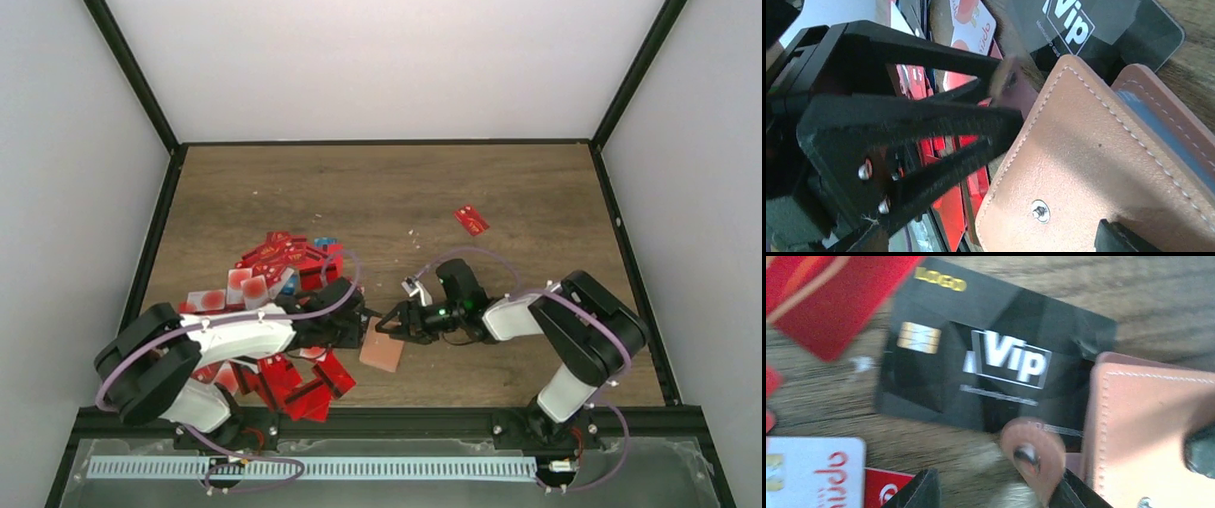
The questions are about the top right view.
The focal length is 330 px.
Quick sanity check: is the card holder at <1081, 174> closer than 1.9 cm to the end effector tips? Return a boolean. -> False
